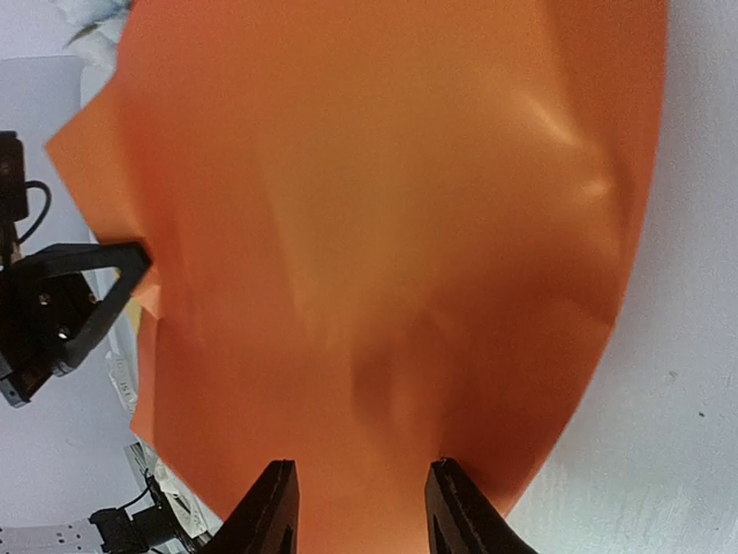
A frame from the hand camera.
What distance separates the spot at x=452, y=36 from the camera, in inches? 3.1
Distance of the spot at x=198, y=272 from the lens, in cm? 16.9
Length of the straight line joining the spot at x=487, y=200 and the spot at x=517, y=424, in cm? 5.5
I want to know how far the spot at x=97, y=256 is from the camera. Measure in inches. 6.9
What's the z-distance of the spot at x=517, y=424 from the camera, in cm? 9.0
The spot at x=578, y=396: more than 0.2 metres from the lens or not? Nope.
